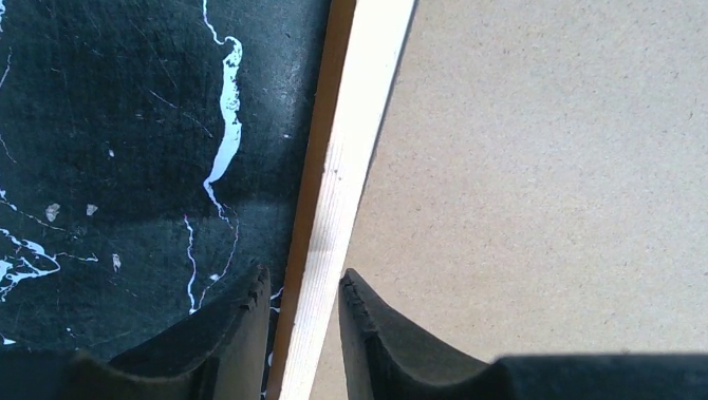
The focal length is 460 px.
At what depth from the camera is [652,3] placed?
16.3 cm

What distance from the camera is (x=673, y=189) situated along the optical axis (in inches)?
8.41

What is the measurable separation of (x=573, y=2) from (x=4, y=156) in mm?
182

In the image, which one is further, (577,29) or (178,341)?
(577,29)

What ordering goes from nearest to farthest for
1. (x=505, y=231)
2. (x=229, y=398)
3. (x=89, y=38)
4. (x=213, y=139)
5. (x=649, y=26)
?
(x=229, y=398)
(x=89, y=38)
(x=213, y=139)
(x=649, y=26)
(x=505, y=231)

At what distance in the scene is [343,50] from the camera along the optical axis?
0.423ft

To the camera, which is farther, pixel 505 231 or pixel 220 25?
pixel 505 231

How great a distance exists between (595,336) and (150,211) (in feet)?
0.788

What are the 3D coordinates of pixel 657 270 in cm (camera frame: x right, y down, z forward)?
(15.1, 3.6, 24.0)

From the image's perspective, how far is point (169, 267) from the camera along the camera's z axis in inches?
6.55

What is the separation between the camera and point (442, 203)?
0.605 feet

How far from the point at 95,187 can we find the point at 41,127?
0.079ft

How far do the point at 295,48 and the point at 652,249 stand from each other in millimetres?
199

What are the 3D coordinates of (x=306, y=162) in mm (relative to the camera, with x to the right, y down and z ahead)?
(-17, -13, 158)

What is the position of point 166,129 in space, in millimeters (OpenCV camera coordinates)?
(-58, -22, 138)

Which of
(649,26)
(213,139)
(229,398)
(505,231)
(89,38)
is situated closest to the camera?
(229,398)

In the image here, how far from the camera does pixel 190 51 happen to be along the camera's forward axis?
128 millimetres

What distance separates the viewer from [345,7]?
0.127 m

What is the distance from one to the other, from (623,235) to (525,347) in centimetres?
7.7

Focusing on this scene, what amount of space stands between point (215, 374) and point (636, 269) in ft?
0.767

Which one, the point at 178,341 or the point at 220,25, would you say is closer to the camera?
the point at 178,341

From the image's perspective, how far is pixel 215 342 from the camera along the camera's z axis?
0.079 meters

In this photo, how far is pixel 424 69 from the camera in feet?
0.495
